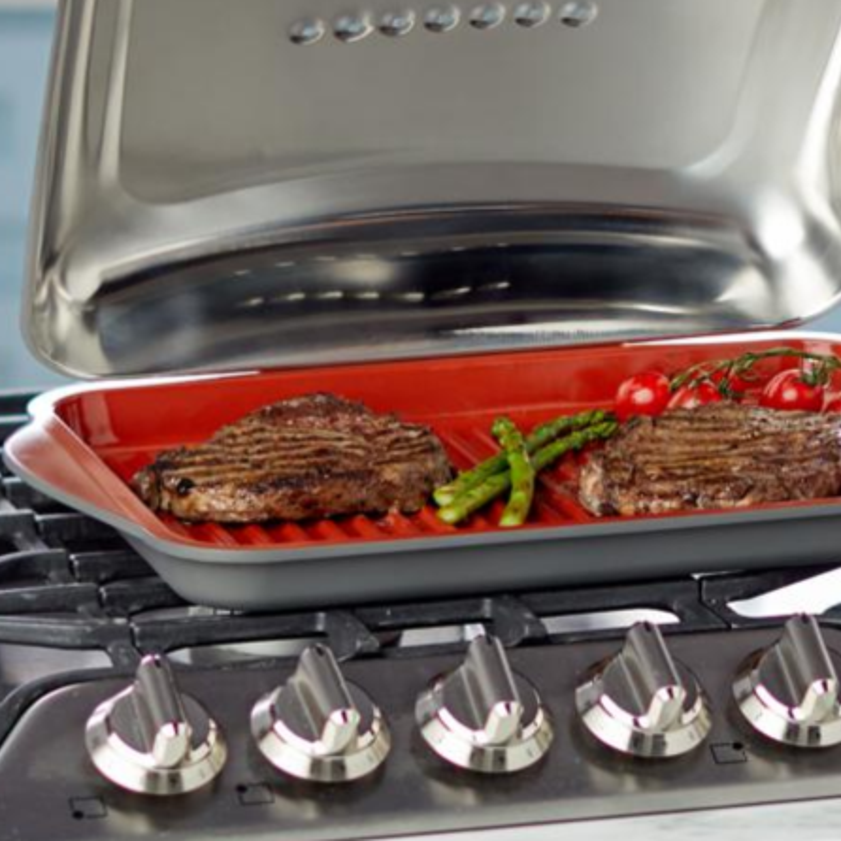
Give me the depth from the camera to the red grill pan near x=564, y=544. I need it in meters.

approx. 1.207 meters

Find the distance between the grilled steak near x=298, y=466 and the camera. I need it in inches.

approx. 50.6 inches

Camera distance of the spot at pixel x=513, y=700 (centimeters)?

approx. 112.5 centimeters

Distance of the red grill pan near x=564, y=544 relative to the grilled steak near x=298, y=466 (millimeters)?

approx. 137 millimeters

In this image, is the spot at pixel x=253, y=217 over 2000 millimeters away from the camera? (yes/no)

no

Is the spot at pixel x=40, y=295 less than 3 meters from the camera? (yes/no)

yes

